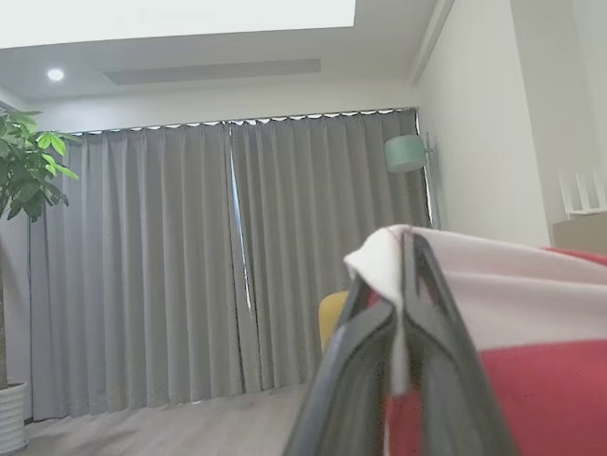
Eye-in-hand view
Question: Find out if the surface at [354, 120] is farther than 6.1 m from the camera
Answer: No.

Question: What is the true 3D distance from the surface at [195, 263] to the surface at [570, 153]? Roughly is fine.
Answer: Best guess: 2.8 m.

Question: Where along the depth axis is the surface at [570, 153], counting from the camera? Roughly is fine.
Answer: Depth: 1.6 m.

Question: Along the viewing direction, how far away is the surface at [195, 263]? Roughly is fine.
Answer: Its depth is about 3.7 m.

